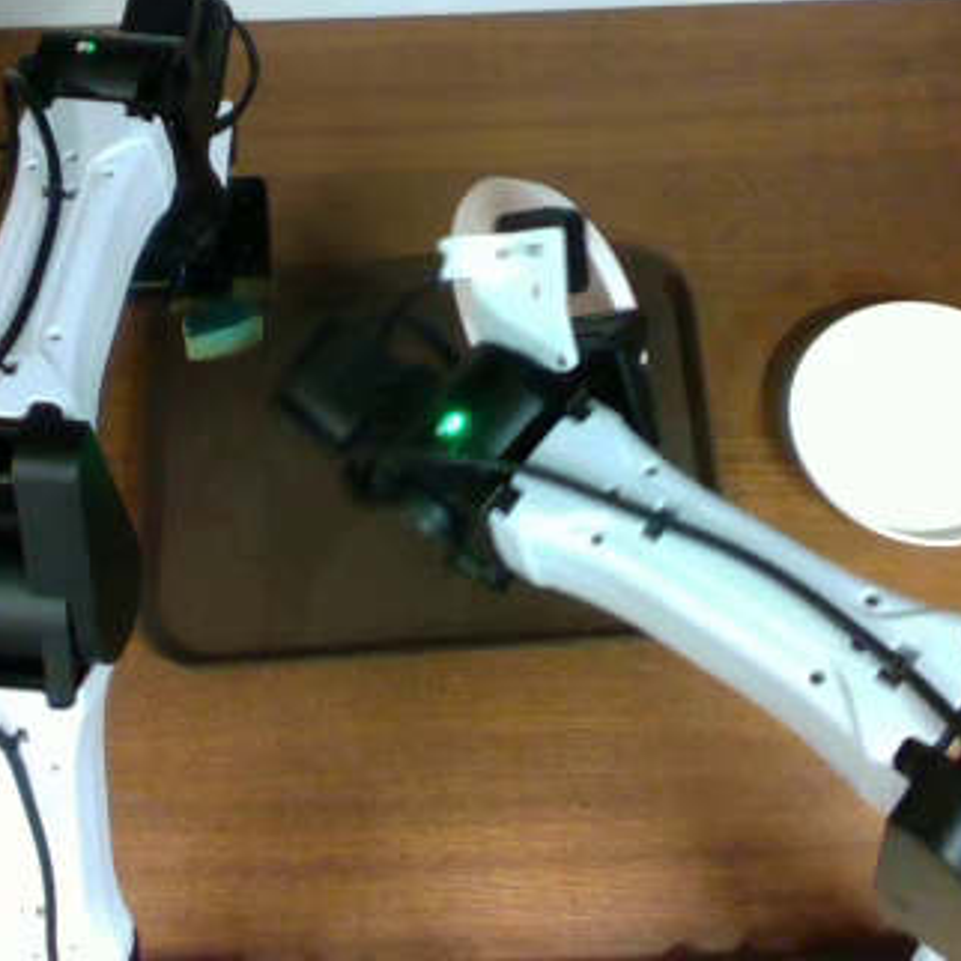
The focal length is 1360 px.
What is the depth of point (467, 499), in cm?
52.8
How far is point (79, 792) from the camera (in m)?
0.625
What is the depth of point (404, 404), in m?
0.604
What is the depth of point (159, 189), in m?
0.650
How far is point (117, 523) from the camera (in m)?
0.577
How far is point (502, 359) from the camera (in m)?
0.553
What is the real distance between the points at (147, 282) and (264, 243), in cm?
7.3
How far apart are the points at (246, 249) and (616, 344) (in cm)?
27.2
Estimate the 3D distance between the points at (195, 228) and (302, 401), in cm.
19.3
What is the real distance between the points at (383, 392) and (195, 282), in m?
0.276
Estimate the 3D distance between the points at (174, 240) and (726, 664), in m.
0.426
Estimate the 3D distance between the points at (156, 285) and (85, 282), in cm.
24.4
